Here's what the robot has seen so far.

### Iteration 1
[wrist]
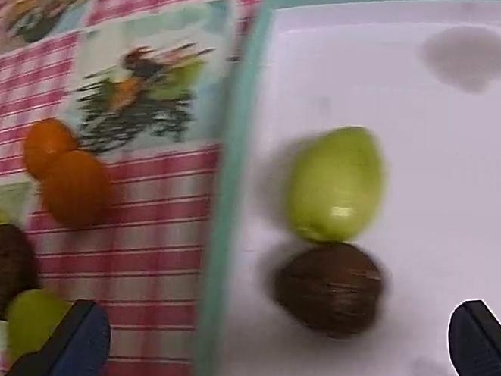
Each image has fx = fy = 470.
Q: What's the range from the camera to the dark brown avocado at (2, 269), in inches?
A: Estimated at 7.7 in.
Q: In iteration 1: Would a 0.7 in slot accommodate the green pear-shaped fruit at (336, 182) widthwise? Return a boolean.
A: False

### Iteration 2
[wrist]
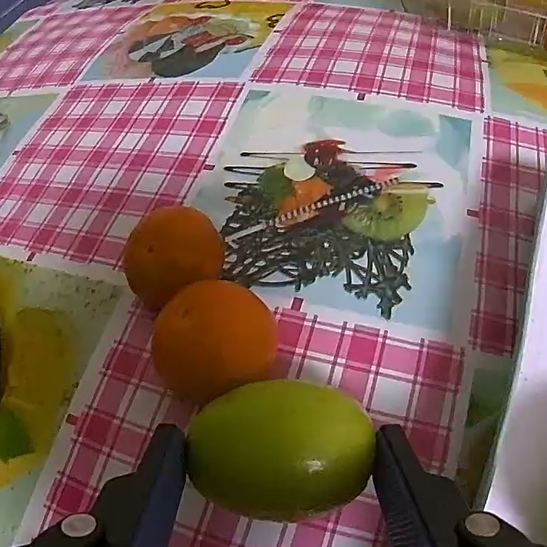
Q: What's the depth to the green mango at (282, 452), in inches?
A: Roughly 4.1 in.
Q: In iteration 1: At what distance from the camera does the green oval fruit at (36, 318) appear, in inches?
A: Estimated at 6.7 in.
